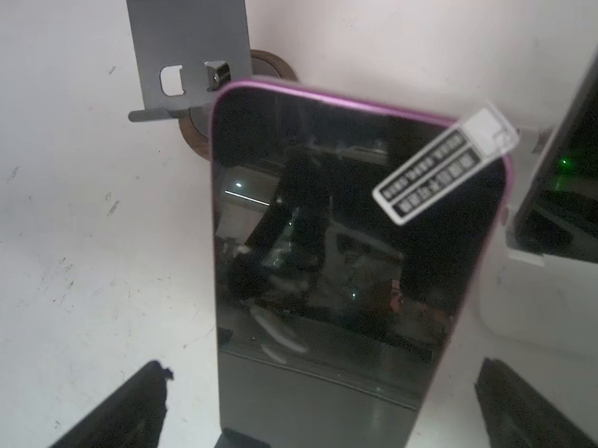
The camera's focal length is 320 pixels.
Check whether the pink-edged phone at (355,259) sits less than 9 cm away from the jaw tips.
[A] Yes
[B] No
[A] Yes
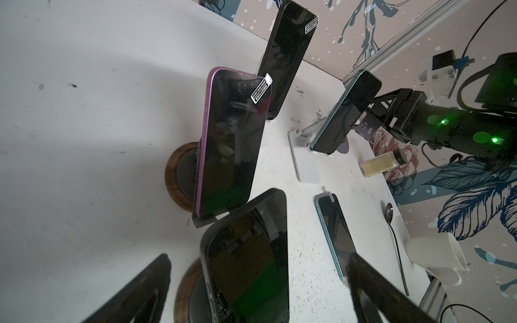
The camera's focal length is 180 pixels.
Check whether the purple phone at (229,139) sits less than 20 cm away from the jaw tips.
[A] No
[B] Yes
[B] Yes
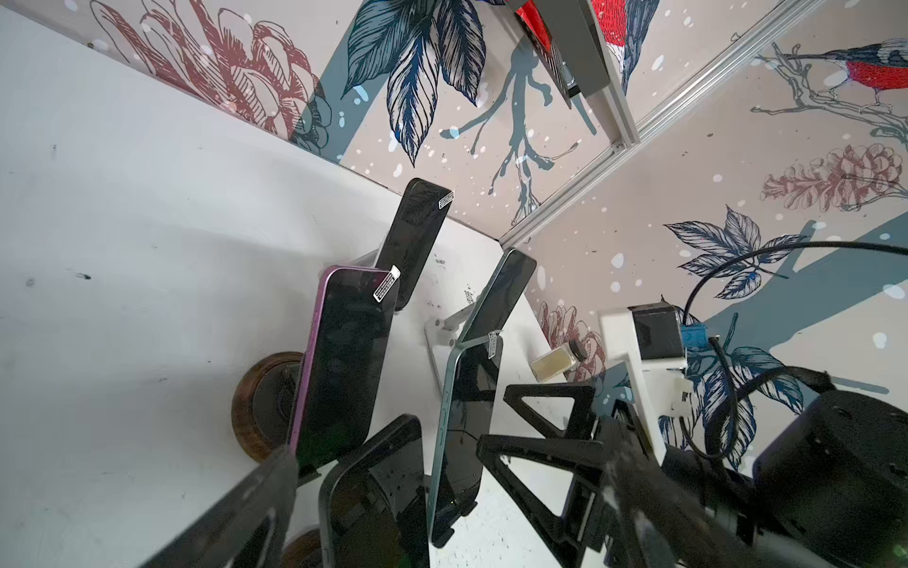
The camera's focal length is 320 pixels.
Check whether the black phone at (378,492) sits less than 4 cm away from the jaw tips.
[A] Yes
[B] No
[B] No
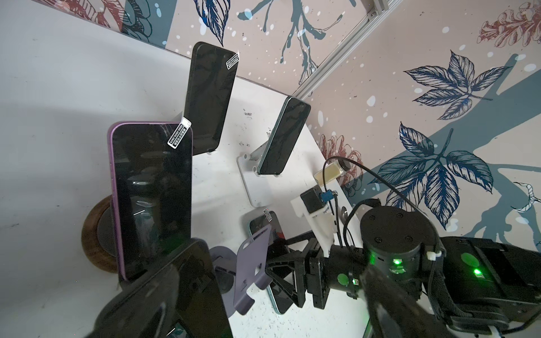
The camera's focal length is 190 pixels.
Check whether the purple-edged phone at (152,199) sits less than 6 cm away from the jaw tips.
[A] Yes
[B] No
[B] No
